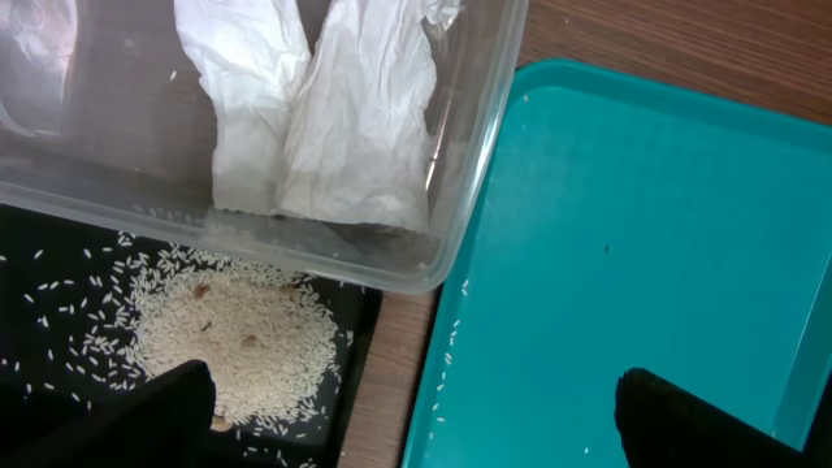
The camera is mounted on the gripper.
hmm, the shallow black tray seen at <33, 232>... left of my hand or right?
A) right
B) left
-> B
if the hand moves 7.4 centimetres straight ahead, does it still fall short of the shallow black tray seen at <33, 232>
A) No
B) Yes
-> B
